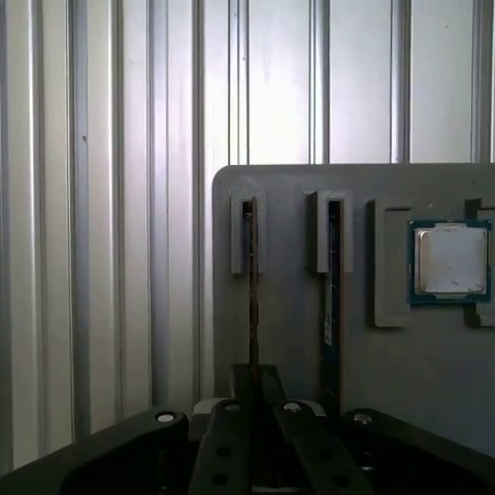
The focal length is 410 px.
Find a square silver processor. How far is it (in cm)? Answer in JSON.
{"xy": [449, 250], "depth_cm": 17.8}
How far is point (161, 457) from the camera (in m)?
0.10
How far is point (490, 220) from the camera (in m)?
0.18
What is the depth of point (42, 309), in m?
0.20
